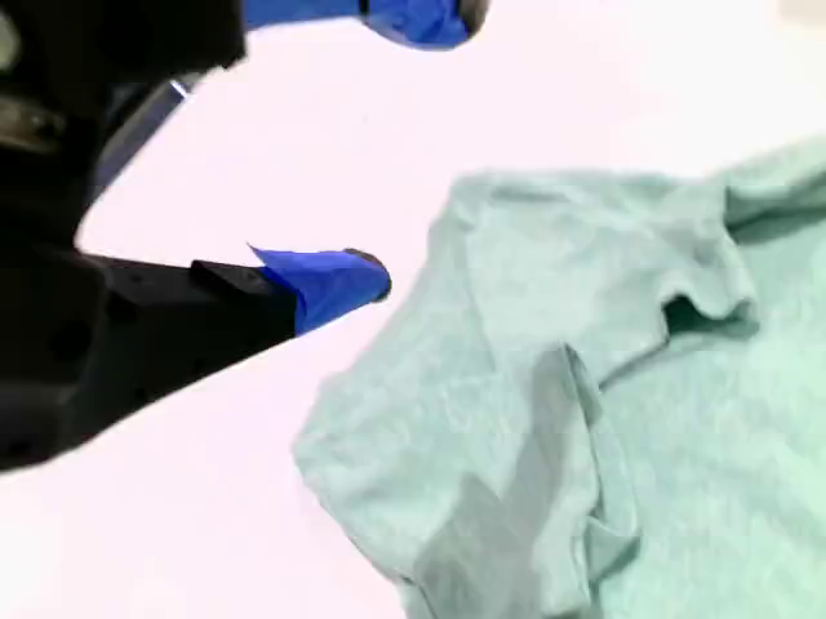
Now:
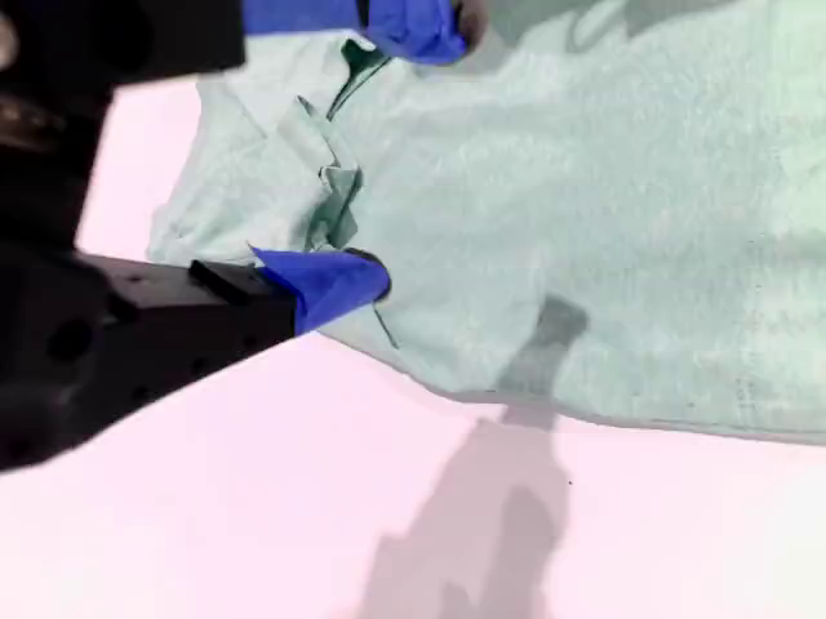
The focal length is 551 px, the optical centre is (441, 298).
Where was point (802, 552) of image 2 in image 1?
out of view
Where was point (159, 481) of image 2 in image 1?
out of view
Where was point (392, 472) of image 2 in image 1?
out of view
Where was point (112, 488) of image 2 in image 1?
out of view
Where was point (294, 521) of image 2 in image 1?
out of view
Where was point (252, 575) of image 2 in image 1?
out of view
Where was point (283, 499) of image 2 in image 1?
out of view
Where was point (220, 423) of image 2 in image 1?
out of view
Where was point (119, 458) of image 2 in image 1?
[258, 589]
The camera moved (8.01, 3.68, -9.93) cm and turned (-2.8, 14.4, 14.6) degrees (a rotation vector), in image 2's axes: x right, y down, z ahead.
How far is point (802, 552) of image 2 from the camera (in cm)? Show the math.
Same point in image 1: out of view, so can't triangulate
Depth by eye ≈ 12.0 cm
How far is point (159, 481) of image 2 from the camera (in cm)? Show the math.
Same point in image 1: out of view, so can't triangulate
Depth by eye ≈ 26.9 cm
